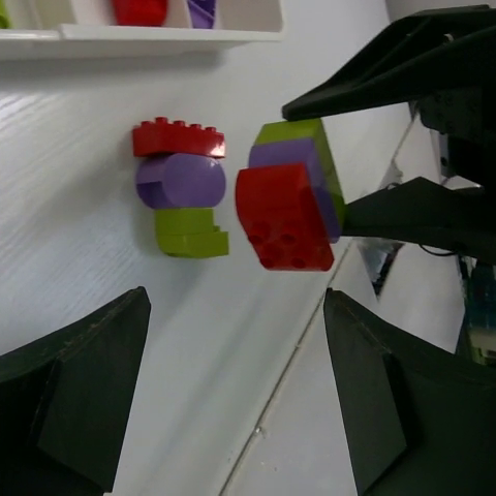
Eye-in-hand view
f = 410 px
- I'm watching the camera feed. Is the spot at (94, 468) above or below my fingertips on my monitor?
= below
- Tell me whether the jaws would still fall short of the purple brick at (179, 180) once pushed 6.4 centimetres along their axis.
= yes
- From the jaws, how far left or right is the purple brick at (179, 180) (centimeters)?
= 4 left
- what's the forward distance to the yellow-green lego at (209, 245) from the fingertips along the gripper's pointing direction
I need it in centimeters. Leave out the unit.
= 12
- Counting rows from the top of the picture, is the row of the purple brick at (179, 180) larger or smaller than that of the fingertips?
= smaller
